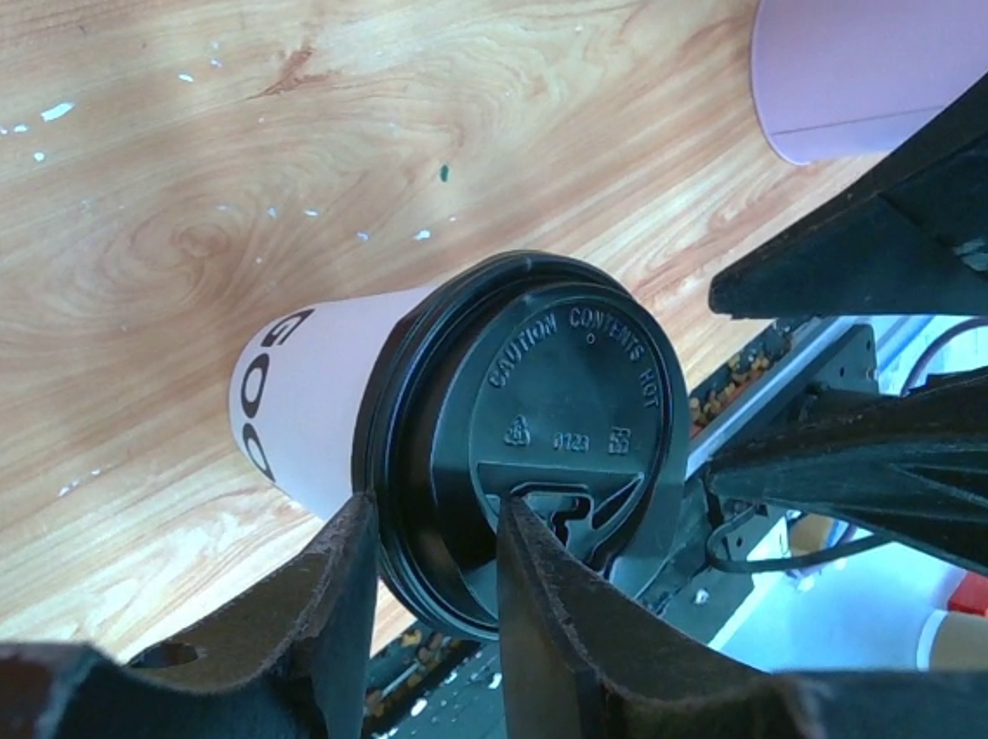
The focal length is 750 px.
<question>how much further does the gripper need to advance to be level with the black lid at pixel (525,398)
(in cm) Reply in plain English.</question>
<answer>Counting only the direction the gripper points, the black lid at pixel (525,398) is ahead of the jaw tips by 2.1 cm.</answer>
<question>In this wrist-cam shot, is the cup at pixel (867,65) on the left or the right side of the fingers? Reply in plain English.</question>
<answer>To grasp the cup at pixel (867,65), the jaws have to slide right.</answer>
<question>Which way must you shift to be aligned with the black lid at pixel (525,398): left or right? Reply in plain English.</question>
<answer>To grasp the black lid at pixel (525,398), the jaws have to slide right.</answer>
